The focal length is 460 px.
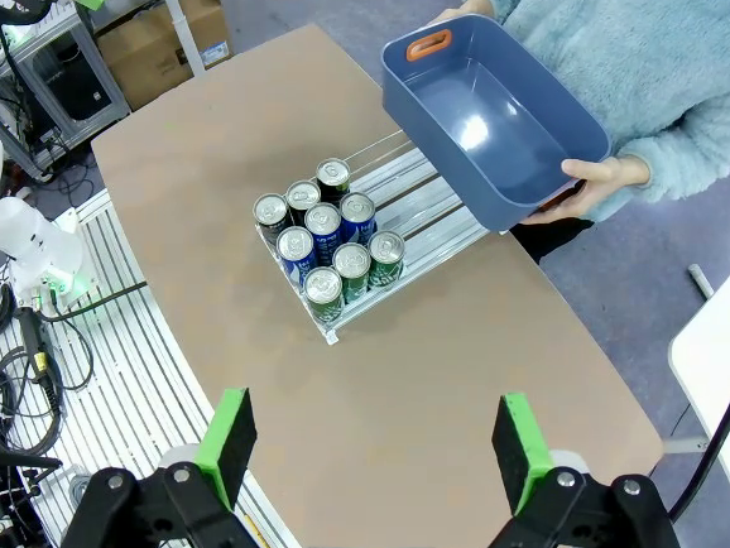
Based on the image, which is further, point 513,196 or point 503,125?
point 503,125

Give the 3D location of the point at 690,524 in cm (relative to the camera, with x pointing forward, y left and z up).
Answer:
(133.5, -136.0, -104.6)

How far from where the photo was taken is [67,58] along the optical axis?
178.4 cm

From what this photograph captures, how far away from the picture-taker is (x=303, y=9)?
2193 mm

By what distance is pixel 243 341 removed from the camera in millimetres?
721

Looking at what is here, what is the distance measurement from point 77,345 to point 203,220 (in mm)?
416

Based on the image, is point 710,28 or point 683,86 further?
point 683,86

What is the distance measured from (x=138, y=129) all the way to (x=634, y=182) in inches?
37.03

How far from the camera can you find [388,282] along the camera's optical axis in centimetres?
72.5

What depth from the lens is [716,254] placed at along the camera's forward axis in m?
1.768

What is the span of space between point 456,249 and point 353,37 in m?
1.790

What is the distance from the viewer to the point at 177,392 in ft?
2.683

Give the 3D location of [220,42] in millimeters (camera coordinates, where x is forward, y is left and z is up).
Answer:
(1903, 690, 1106)

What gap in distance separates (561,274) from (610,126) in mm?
1255

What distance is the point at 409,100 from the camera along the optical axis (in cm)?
52.6

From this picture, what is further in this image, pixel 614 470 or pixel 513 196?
pixel 614 470

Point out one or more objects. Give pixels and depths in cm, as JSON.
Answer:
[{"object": "empty dark-blue bin", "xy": [494, 113], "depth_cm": 60.7}, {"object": "cans", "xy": [325, 241], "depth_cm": 63.4}, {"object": "dispenser", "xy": [423, 207], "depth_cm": 80.4}]

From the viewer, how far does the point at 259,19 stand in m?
2.168
